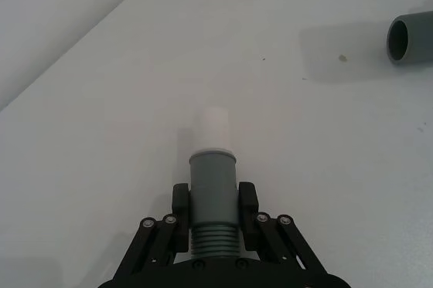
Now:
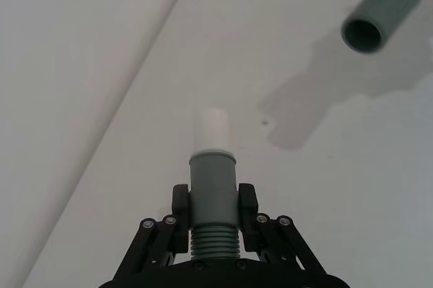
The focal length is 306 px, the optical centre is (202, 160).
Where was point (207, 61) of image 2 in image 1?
out of view
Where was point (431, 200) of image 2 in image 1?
out of view
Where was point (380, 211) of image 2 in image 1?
out of view
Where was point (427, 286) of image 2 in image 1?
out of view
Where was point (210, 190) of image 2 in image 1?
moved
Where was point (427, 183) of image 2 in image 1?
out of view
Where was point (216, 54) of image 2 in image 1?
out of view
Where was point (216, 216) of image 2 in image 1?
moved
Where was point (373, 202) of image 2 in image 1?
out of view
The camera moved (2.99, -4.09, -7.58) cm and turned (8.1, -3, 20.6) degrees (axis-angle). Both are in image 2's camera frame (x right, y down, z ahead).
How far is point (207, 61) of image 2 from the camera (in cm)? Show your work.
In image 1: out of view, so can't triangulate
Depth: about 30.9 cm
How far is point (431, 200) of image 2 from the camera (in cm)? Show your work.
In image 1: out of view, so can't triangulate
Depth: about 20.0 cm
